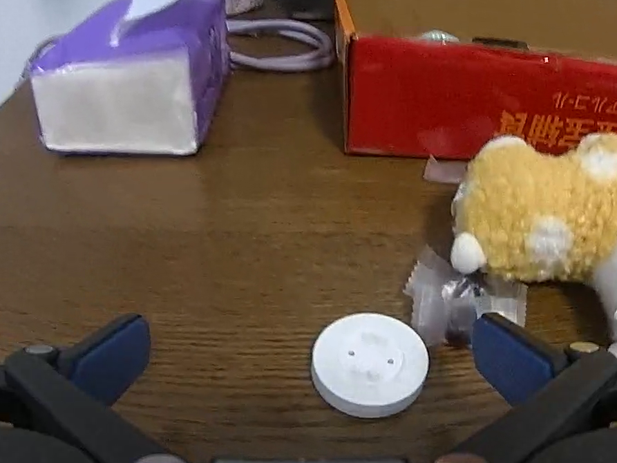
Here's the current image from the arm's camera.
From this view, does the white disc located at column 369, row 365 appear narrower than 1 in? Write 1 for yes and 0 for no.
Answer:
0
Picture the camera frozen in place: which way must the plush toy located at column 599, row 215 move to reach the horizontal centre of the image?
Answer:
left
Look at the plush toy located at column 599, row 215. Is the cardboard box located at column 395, row 112 farther from the camera than that, or closer?
Answer:
farther
